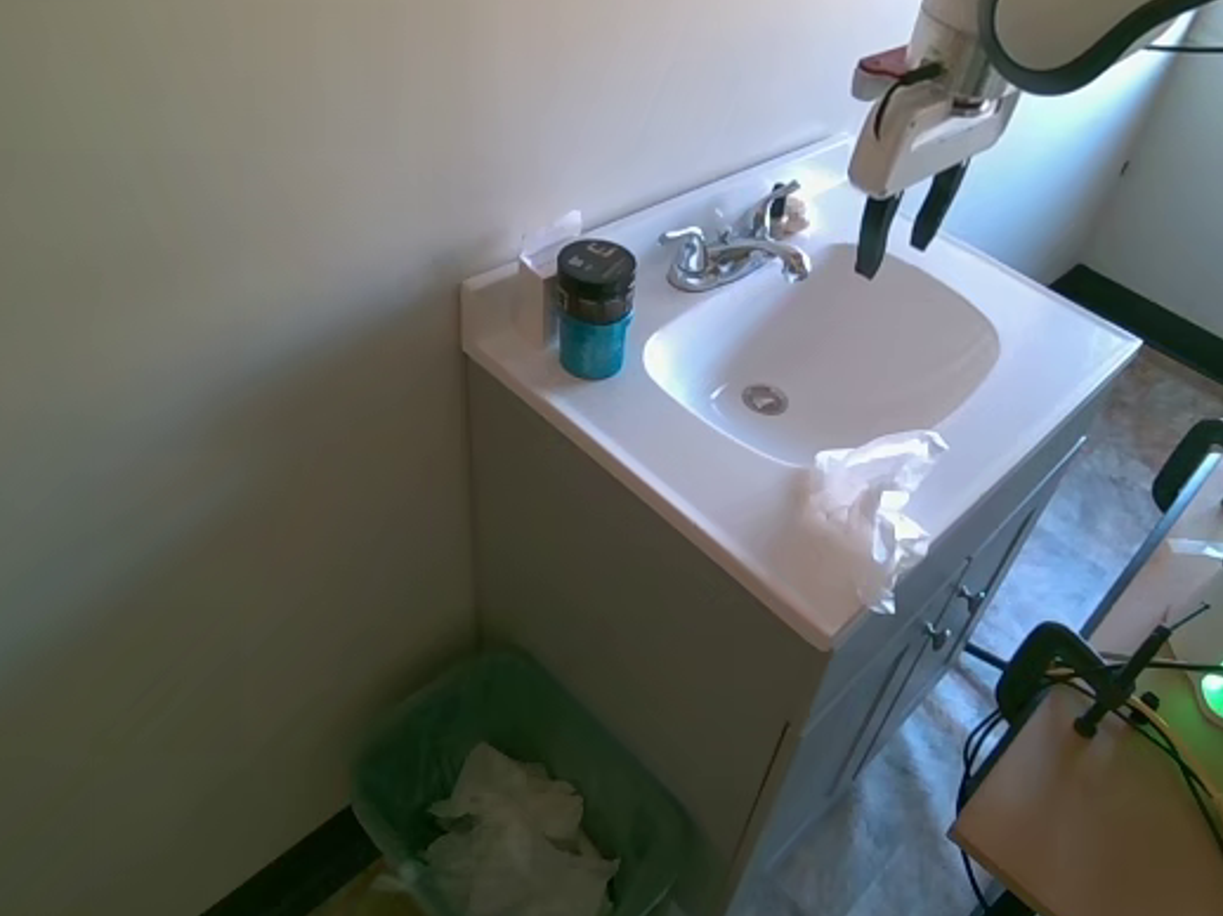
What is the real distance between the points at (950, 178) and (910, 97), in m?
0.146
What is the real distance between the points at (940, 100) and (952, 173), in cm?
12.1
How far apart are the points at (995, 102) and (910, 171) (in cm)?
12.1
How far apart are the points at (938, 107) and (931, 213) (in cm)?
15.5
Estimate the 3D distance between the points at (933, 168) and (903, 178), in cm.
4.7
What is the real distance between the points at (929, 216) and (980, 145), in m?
0.078
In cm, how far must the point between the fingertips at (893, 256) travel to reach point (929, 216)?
5.0
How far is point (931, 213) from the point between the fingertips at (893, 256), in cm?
5.2
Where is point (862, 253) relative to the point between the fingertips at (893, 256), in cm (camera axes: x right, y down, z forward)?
-3.5, 0.5, -4.0
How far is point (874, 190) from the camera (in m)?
0.730
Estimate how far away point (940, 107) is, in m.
0.724
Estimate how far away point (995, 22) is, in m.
0.593
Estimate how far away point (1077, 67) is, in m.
0.578
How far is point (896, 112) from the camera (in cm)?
70.1
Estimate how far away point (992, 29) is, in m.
0.597
